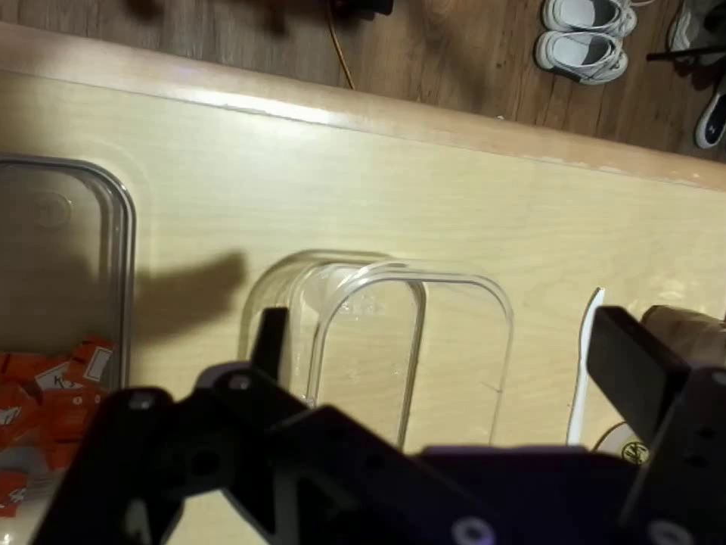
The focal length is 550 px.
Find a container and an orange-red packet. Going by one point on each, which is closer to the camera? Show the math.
Container: pixel (398, 337), depth ≈ 40.0 cm
Orange-red packet: pixel (8, 483), depth ≈ 31.5 cm
Comparison: 31.5 < 40.0
Closer to the camera: orange-red packet
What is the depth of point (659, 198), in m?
0.467
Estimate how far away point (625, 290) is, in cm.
47.7
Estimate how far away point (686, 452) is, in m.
0.087
